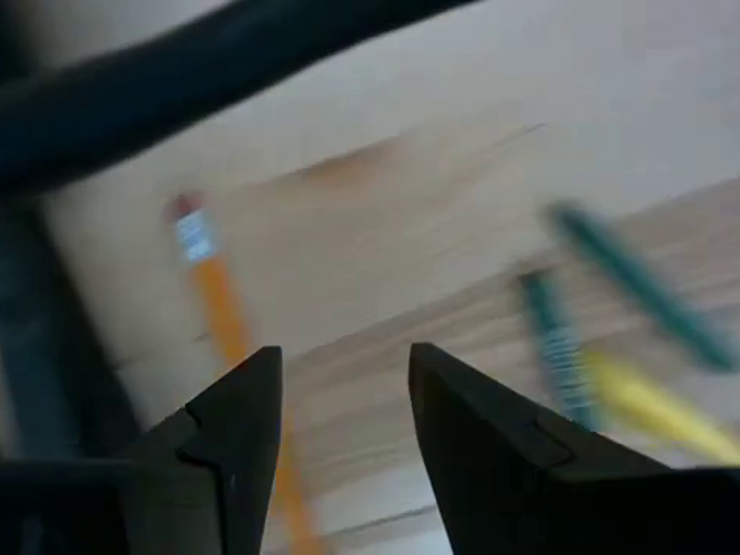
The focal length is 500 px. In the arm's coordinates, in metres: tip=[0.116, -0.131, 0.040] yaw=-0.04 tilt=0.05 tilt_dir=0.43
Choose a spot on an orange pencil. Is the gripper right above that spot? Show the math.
Orange pencil: at (225, 315)
Spot straight below the gripper: (327, 284)
Gap right in the image ≈ -0.034 m
Gap up in the image ≈ -0.010 m
Image right, in the arm's axes = (cos(yaw), sin(yaw)) = (cos(-0.04), sin(-0.04)) = (0.999, -0.040)
Image up, in the arm's axes = (-sin(yaw), cos(yaw)) = (0.040, 0.999)
Move = gap right · image right + gap up · image up = -0.034 · (0.999, -0.040) + (-0.010) · (0.040, 0.999) = (-0.034, -0.009) m
New position = tip + move = (0.116, -0.131) + (-0.034, -0.009) = (0.082, -0.140) m
Length of the move = √((-0.034)² + (-0.009)²) = 0.035 m
Lined up (within 0.02 m)? 0.035 ≥ 0.02, so no
